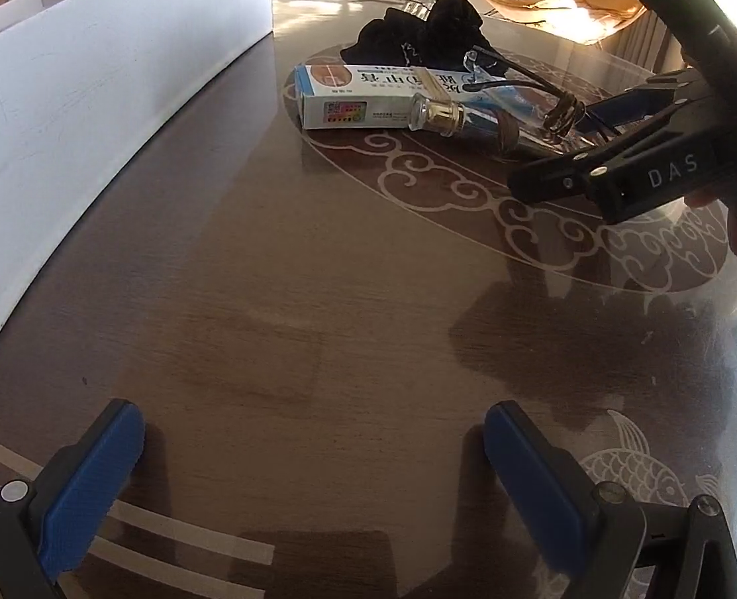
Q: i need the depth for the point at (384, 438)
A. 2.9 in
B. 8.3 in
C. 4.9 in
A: C. 4.9 in
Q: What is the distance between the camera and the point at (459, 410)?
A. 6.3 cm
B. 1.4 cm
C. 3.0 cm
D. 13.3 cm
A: D. 13.3 cm
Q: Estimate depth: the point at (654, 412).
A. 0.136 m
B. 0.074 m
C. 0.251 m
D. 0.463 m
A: A. 0.136 m
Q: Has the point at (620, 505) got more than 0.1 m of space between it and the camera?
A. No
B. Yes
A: A. No
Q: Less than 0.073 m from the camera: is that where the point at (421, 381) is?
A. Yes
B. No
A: B. No
